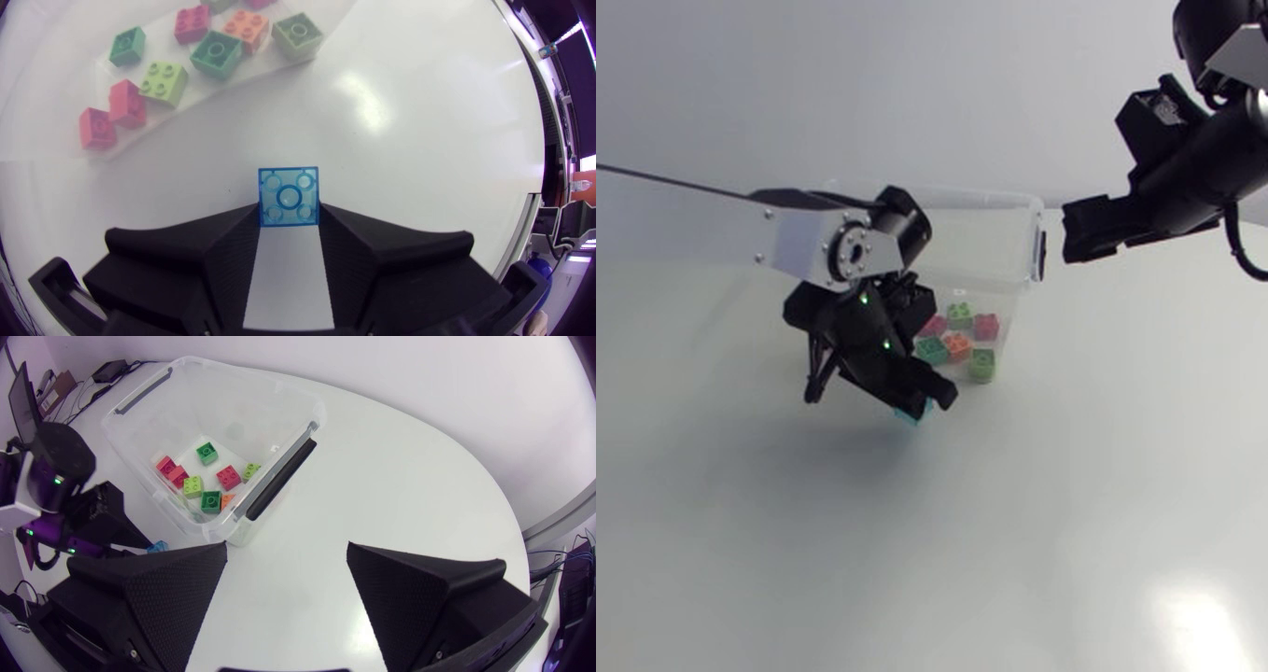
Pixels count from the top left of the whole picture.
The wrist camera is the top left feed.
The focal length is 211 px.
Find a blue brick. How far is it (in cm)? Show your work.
Location: (290, 197)
Edge pixels: (259, 198), (318, 195)
Span in pixels = sqrt((318 - 259)^2 + (198 - 195)^2) = 59 px
Real span: about 3.0 cm
Depth = focal length * real span / span in pixels = 211 * 3.0 / 59 = 10.7 cm
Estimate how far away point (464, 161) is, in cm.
18.2
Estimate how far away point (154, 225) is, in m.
0.14
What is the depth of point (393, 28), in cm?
19.3
